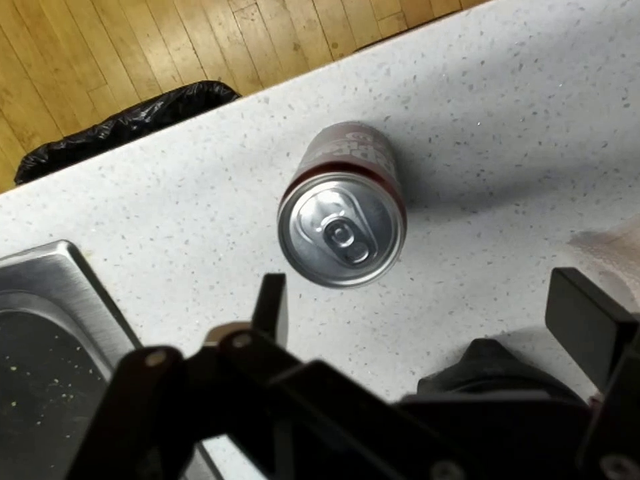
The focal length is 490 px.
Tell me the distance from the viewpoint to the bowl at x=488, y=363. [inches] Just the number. 12.5
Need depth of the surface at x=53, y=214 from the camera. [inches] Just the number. 13.1
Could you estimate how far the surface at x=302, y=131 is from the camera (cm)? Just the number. 29.2
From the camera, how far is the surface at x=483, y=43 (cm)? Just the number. 26.4
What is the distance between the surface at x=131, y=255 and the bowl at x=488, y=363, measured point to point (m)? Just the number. 0.251
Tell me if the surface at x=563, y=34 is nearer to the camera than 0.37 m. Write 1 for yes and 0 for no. 1
